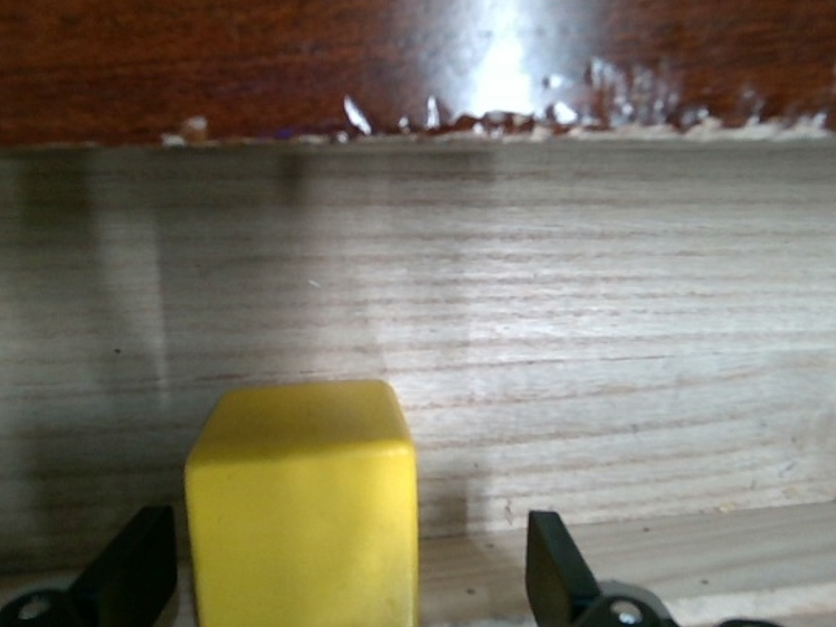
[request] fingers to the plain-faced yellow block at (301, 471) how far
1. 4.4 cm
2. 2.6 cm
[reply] 1
